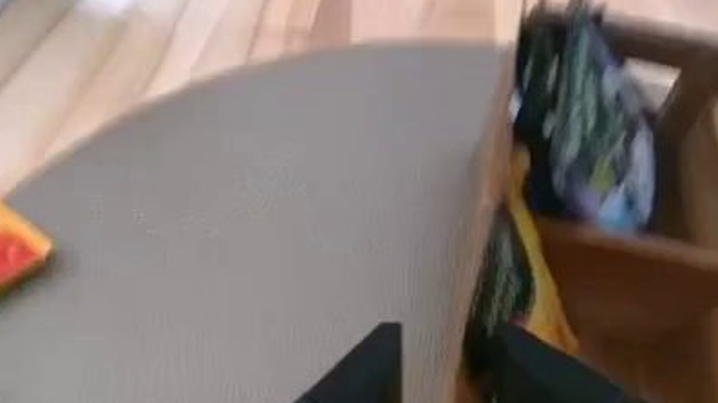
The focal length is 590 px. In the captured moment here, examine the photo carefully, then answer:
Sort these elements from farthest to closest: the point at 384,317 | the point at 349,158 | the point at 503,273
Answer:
the point at 349,158
the point at 384,317
the point at 503,273

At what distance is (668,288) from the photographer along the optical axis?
152mm

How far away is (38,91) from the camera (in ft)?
0.837

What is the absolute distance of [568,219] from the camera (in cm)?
15.1

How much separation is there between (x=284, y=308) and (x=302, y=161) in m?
0.067

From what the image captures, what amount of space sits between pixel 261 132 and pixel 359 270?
0.078 m

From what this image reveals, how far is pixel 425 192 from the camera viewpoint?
0.735 ft

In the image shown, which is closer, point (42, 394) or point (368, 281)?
point (42, 394)

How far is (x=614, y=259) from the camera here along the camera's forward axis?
0.149m

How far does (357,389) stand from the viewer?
0.248ft

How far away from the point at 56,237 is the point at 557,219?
0.162 m

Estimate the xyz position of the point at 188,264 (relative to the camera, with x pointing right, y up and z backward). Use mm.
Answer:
(-56, -21, -197)

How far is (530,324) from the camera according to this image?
10.9 cm

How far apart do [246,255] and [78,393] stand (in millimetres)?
65

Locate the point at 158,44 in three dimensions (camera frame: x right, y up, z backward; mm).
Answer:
(-92, 72, -283)

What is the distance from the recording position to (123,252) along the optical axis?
0.655ft

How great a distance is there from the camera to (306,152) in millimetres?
236

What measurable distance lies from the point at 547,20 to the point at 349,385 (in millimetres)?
124

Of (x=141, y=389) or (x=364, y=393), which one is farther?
(x=141, y=389)

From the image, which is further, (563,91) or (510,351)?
(563,91)

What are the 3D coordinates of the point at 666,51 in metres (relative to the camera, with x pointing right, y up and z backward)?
(0.099, 0.049, -0.187)

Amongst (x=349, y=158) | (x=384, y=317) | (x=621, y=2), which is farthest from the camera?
(x=621, y=2)

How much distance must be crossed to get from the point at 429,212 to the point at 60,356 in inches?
5.08
